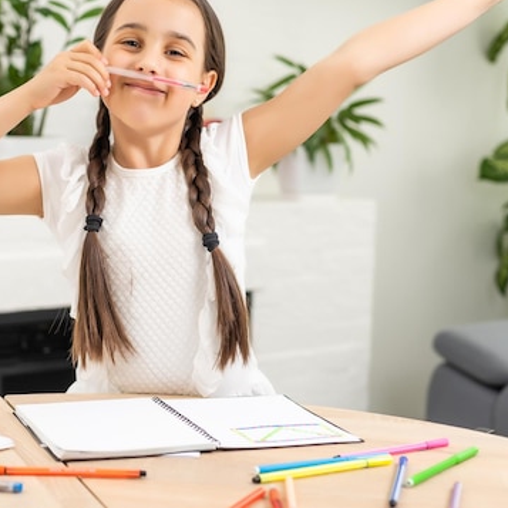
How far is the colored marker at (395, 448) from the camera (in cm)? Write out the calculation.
Edges: (344, 456), (448, 439)
True size across the line of sight ≈ 11.5 cm
Apparent size = sqrt((448 - 344)^2 + (456 - 439)^2) = 105 px
Focal length ≈ 1110 px
Depth = focal length * true size / apparent size = 1110 * 11.5 / 105 = 121.6 cm
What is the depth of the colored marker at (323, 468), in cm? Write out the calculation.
Edges: (253, 480), (393, 459)
True size across the line of sight ≈ 14.4 cm
Apparent size = sqrt((393 - 253)^2 + (480 - 459)^2) = 142 px
Depth = focal length * true size / apparent size = 1110 * 14.4 / 142 = 112.6 cm
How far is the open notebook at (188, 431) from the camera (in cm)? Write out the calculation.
Edges: (14, 407), (359, 440)
True size across the line of sight ≈ 39.2 cm
Apparent size = sqrt((359 - 14)^2 + (440 - 407)^2) = 347 px
Depth = focal length * true size / apparent size = 1110 * 39.2 / 347 = 125.4 cm
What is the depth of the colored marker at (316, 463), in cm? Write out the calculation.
Edges: (254, 470), (363, 455)
True size across the line of sight ≈ 11.1 cm
Apparent size = sqrt((363 - 254)^2 + (470 - 455)^2) = 110 px
Depth = focal length * true size / apparent size = 1110 * 11.1 / 110 = 112.0 cm
